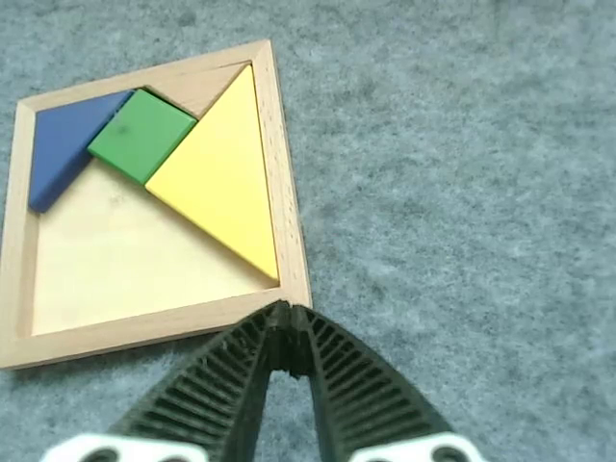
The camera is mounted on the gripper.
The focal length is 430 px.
Side to side, the width of the green square at 142,135 is about 34 mm.
Seen from the camera, the green square at 142,135 lies at a depth of 179 mm.
In camera coordinates, the yellow triangle at 226,177 has a depth of 167 mm.
The depth at the square wooden tray at 290,213 is 159 mm.
